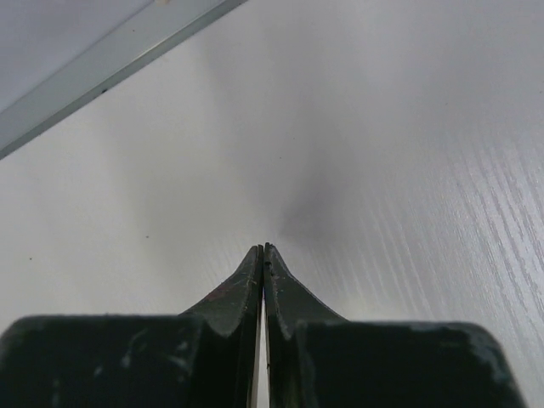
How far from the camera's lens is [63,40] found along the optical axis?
180 millimetres

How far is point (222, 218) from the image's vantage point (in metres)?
0.167

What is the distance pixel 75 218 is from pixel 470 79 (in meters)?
0.215

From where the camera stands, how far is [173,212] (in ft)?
0.577

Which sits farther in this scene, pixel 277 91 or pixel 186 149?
pixel 186 149

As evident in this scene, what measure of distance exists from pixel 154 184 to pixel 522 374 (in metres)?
0.188

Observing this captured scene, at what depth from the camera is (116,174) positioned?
7.23 inches

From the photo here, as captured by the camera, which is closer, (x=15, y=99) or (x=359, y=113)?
(x=359, y=113)

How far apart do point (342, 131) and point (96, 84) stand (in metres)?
0.136

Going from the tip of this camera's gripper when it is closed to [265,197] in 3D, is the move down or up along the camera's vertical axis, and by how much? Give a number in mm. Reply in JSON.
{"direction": "up", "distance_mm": 24}

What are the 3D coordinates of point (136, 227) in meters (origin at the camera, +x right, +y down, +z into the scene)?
(-0.076, 0.012, 0.186)

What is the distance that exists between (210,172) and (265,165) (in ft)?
0.096

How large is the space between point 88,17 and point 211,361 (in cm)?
19.9

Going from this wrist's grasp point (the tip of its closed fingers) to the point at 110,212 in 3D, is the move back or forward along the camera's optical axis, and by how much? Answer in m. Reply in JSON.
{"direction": "forward", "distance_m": 0.041}

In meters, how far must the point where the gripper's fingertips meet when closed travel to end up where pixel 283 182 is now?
0.033

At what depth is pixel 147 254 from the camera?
7.37 inches

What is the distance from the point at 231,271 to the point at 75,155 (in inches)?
4.50

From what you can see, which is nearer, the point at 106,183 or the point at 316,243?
the point at 316,243

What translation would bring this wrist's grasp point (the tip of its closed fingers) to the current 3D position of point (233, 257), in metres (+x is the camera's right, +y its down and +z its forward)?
(-0.016, 0.006, 0.020)

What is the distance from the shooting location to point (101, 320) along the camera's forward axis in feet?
0.109

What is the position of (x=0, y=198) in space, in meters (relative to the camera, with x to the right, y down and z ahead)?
(-0.182, -0.006, 0.220)

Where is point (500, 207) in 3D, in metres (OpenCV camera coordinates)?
(0.087, 0.000, 0.126)

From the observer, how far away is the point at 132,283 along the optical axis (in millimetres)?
195

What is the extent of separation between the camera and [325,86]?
0.455ft

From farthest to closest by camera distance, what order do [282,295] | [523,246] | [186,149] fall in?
[186,149] > [523,246] > [282,295]

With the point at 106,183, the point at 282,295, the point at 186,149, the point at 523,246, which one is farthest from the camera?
the point at 106,183

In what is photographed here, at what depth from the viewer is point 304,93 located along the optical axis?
14.2 centimetres
